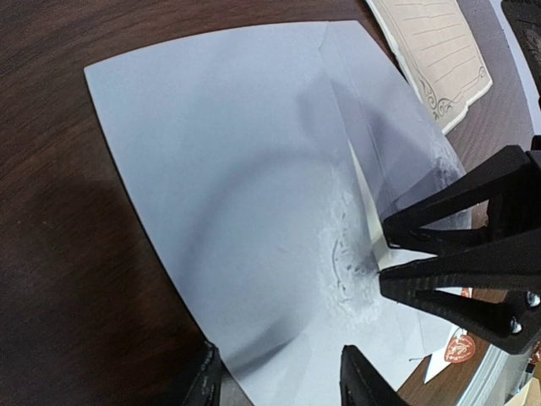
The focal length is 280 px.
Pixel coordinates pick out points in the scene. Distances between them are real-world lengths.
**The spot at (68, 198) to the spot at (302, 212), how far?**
8.4 cm

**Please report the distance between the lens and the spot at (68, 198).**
7.1 cm

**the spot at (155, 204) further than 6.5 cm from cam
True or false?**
true

